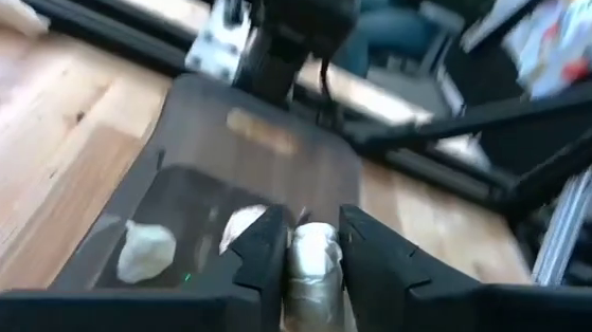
checking depth order, the spot at pixel x=419, y=151 or the spot at pixel x=58, y=179 nearer the camera?
spot at pixel x=58, y=179
Please identify which of the spot at pixel x=360, y=316 and the spot at pixel x=179, y=170 is nearest the camera.
spot at pixel x=360, y=316
Which is the closer of the two, the spot at pixel x=522, y=2 or the spot at pixel x=183, y=57?
spot at pixel x=183, y=57
How distant is the spot at pixel x=360, y=316 from the spot at pixel x=419, y=151, in cm? Just the number.
38.1
What is the true 3D distance from the spot at pixel x=179, y=170 to the spot at pixel x=33, y=134, in cm? Just the number.
10.3
